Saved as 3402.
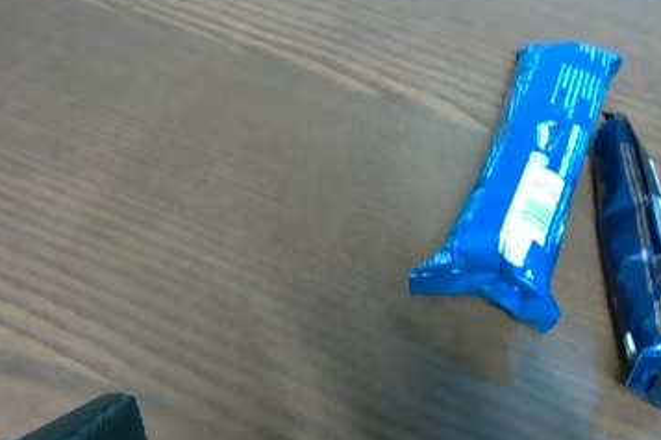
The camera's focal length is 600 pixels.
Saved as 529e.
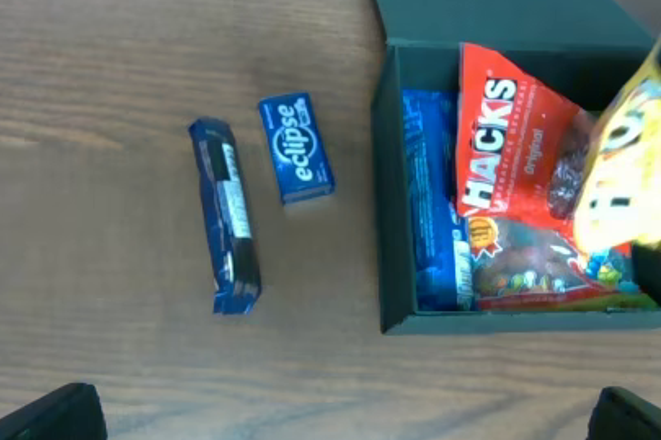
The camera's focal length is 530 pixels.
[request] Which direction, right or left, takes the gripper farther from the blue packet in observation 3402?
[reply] left
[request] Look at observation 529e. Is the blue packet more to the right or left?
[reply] left
